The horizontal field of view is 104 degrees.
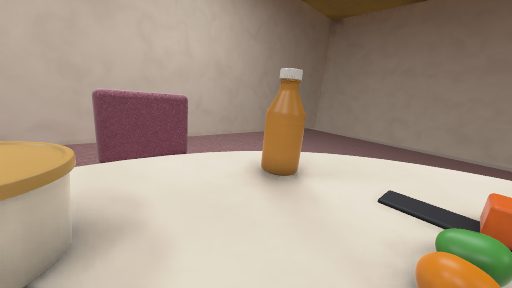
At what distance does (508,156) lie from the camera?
3817 mm

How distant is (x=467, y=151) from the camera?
4211mm

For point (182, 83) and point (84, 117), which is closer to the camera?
point (84, 117)

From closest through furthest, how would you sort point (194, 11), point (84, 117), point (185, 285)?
point (185, 285), point (84, 117), point (194, 11)

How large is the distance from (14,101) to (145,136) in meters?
2.630

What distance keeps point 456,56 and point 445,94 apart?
77.7cm

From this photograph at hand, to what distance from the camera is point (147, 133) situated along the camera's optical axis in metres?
1.005

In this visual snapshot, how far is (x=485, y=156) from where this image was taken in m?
4.032

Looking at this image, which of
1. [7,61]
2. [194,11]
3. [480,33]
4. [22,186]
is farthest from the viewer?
[480,33]

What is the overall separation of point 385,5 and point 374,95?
6.953 feet

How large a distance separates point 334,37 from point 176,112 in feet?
21.225

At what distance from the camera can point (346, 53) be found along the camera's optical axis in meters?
5.835

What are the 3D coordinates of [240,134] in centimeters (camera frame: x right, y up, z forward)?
(-34.8, 21.3, 449.5)

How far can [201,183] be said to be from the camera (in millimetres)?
294

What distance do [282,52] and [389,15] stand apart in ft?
9.280

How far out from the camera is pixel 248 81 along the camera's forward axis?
176.40 inches

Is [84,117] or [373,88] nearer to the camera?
[84,117]

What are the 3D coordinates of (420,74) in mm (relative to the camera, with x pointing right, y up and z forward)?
(3824, 1616, 4658)

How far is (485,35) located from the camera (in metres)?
3.891

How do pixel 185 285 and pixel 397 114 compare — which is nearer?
pixel 185 285

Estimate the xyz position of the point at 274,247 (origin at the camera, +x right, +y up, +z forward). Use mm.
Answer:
(17, -94, 183)

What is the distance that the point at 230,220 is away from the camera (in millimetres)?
215

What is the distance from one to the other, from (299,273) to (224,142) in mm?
3539
